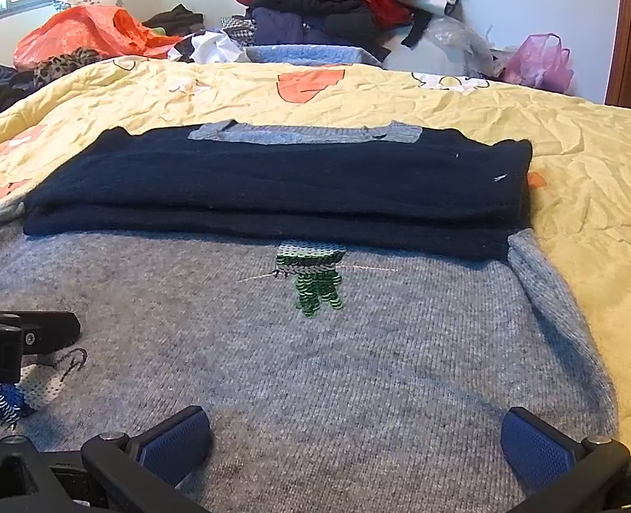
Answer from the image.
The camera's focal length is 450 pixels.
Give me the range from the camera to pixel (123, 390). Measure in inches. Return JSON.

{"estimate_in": 6}

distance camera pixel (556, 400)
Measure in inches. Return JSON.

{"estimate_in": 5}

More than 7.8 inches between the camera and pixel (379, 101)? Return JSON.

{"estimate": true}

